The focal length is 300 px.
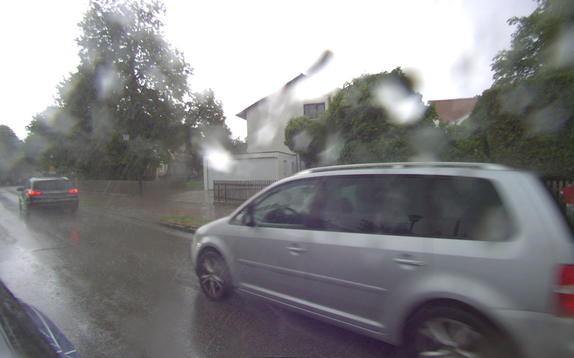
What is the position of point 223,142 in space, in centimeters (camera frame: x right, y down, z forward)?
(-505, -298, 2555)

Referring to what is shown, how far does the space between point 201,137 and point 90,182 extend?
38.0 feet

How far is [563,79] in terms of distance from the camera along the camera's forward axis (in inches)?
242

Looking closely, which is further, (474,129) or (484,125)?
(474,129)

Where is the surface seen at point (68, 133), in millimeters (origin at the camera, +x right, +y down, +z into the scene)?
(-18216, -3709, 25336)

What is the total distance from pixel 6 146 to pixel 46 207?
84.1m

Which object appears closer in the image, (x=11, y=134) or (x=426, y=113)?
(x=426, y=113)

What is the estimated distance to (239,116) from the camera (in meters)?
28.8

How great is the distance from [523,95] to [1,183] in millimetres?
96436

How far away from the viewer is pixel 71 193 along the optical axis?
41.1ft

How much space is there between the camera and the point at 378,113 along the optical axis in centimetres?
897

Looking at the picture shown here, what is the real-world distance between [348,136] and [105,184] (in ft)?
74.7

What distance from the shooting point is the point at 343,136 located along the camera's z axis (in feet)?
31.9

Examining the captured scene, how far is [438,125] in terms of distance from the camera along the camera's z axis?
8.62 meters

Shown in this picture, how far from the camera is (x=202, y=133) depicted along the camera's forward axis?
28.4 metres

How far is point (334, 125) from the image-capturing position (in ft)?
32.5

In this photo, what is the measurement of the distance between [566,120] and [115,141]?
2527cm

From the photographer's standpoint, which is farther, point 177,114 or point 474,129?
point 177,114

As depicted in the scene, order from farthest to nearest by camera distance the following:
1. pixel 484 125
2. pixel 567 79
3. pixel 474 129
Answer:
1. pixel 474 129
2. pixel 484 125
3. pixel 567 79

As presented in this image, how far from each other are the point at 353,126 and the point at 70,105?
85.7ft

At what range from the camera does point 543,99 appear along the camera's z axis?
6345mm

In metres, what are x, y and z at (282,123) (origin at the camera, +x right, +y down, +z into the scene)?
(0.00, -4.88, 27.43)

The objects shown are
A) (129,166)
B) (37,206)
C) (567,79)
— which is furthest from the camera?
(129,166)
